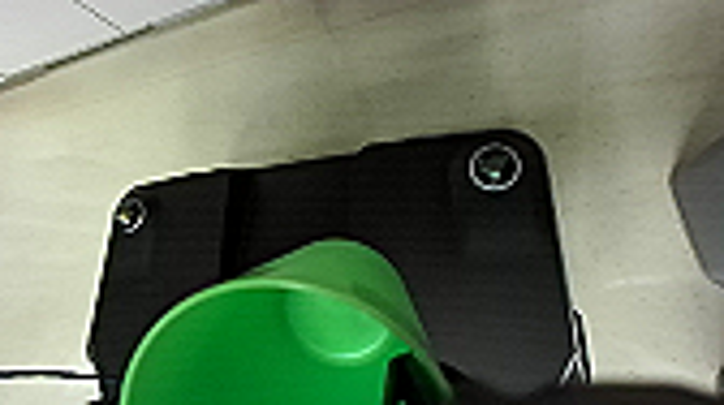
Operator: Can you see whether the smaller green bowl at <282, 333> or the spot at <437, 32> is farther from the camera?
Robot: The spot at <437, 32>, it's more distant.
Operator: How much more distant from the viewpoint is the spot at <178, 84> than the spot at <506, 23>?
Robot: By about 26.4 cm.
Operator: Along the viewing direction, how far away is the spot at <204, 252>?
Robot: Its depth is about 55.8 cm.
Operator: Need to know the nearer one: the spot at <53, 264> or the spot at <644, 264>.
Robot: Should be the spot at <644, 264>.
Operator: What's the distance to the spot at <217, 84> from the camera position?
Robot: Its depth is about 98.3 cm.
Operator: Based on this photo, what's the distance between the spot at <53, 264> and the smaller green bowl at <282, 333>?
Robot: That's roughly 121.7 cm.
